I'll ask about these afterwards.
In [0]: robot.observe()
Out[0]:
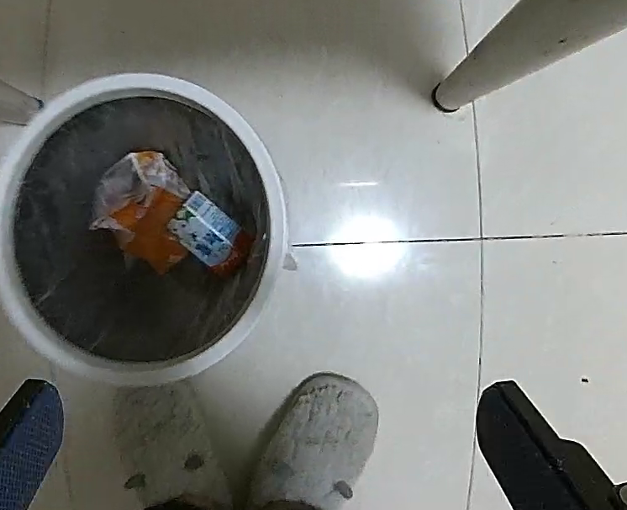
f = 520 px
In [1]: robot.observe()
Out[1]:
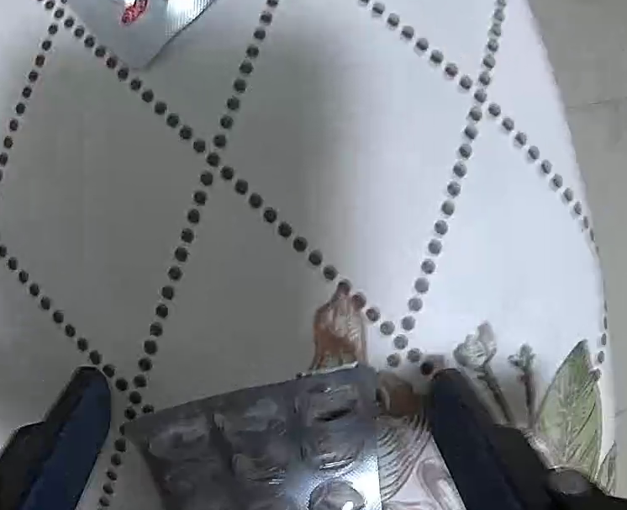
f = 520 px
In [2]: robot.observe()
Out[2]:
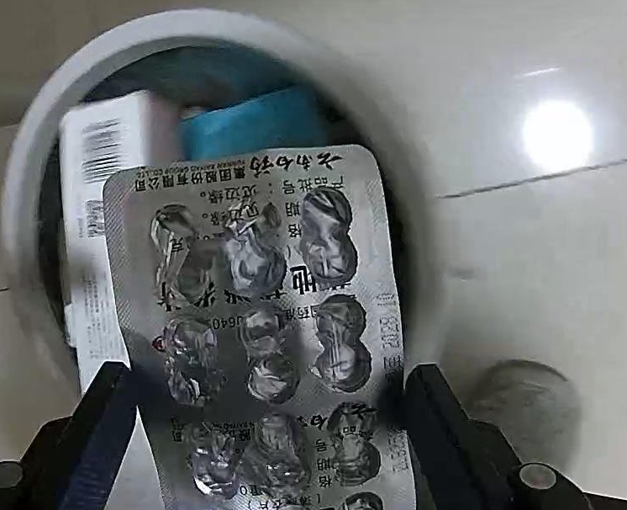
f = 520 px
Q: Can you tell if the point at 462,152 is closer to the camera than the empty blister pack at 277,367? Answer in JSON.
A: {"result": false}
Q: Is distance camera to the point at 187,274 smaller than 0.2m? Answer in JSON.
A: {"result": true}
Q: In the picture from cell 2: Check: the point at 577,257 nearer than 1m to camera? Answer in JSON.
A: {"result": true}
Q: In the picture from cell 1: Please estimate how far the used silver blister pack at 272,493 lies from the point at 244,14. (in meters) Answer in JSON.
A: {"result_m": 0.119}
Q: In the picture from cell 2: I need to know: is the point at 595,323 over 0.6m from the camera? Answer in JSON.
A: {"result": false}
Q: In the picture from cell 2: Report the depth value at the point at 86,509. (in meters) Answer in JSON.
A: {"result_m": 0.073}
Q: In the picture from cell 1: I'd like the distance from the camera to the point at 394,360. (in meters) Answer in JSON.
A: {"result_m": 0.123}
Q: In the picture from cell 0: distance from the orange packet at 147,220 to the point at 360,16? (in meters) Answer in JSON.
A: {"result_m": 0.387}
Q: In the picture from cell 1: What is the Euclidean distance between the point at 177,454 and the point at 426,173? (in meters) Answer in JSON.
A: {"result_m": 0.091}
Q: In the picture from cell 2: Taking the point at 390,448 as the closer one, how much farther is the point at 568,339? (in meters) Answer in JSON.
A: {"result_m": 0.314}
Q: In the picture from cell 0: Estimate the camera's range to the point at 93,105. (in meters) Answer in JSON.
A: {"result_m": 0.397}
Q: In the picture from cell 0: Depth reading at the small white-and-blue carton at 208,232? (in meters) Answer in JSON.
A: {"result_m": 0.528}
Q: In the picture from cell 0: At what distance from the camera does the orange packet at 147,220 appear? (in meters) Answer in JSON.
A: {"result_m": 0.517}
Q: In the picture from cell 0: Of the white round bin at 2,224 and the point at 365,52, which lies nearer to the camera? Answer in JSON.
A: {"result": "white round bin at 2,224"}
